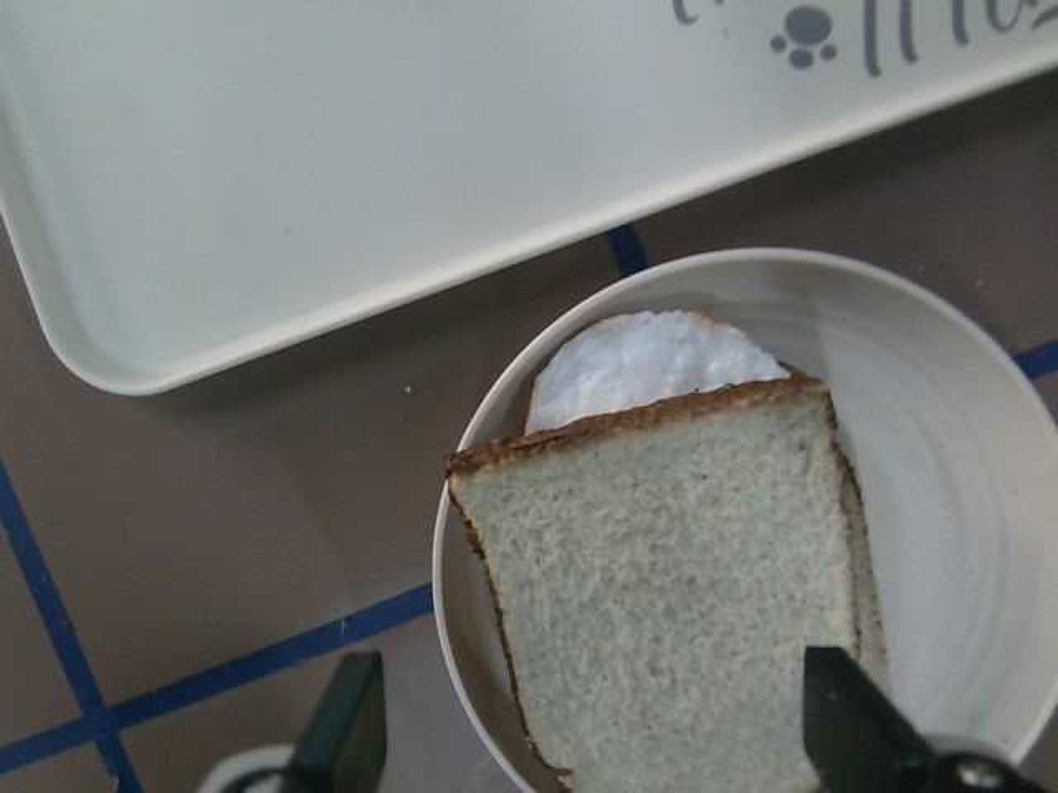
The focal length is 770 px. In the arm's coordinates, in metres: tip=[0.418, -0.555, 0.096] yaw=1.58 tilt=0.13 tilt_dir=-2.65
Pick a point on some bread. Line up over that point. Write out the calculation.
Bread: at (678, 579)
Where the gripper would land: (587, 597)
Offset right in the picture ≈ 0.026 m
Offset up in the picture ≈ 0.005 m
Picture right, in the arm's axes = (cos(yaw), sin(yaw)) = (cos(1.58), sin(1.58)) = (-0.009, 1.000)
Picture up, in the arm's axes = (-sin(yaw), cos(yaw)) = (-1.000, -0.009)
Move = offset right * picture right + offset up * picture up = 0.026 * (-0.009, 1.000) + 0.005 * (-1.000, -0.009) = (-0.005, 0.026) m
Goal = tip + move = (0.418, -0.555) + (-0.005, 0.026) = (0.413, -0.529) m
Distance to move = sqrt((-0.005)^2 + 0.026^2) = 0.026 m
Lined up already (within 0.02 m)? 0.026 >= 0.02, so no
